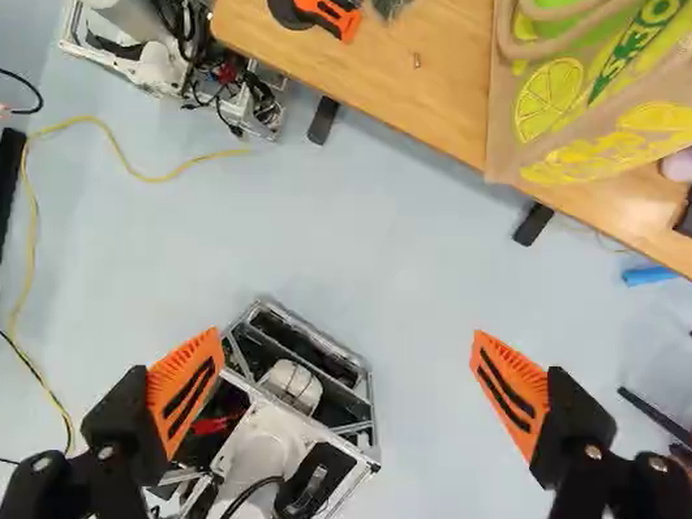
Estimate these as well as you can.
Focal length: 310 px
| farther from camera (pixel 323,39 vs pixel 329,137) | pixel 329,137 |
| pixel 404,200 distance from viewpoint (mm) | 1201 |
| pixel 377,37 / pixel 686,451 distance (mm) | 2053 |
